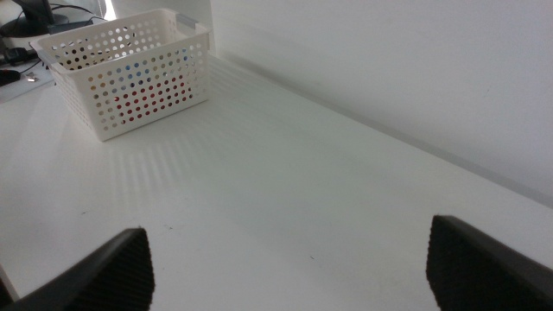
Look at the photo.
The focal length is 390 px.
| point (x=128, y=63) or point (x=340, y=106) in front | Point (x=128, y=63). |
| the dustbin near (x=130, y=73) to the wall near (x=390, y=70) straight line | 45.6 cm. |
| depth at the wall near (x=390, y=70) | 71.3 cm. |
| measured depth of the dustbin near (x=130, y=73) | 65.9 cm. |
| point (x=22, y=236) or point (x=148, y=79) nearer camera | Point (x=22, y=236). |
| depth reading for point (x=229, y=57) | 103.7 cm. |
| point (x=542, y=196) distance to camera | 63.0 cm. |
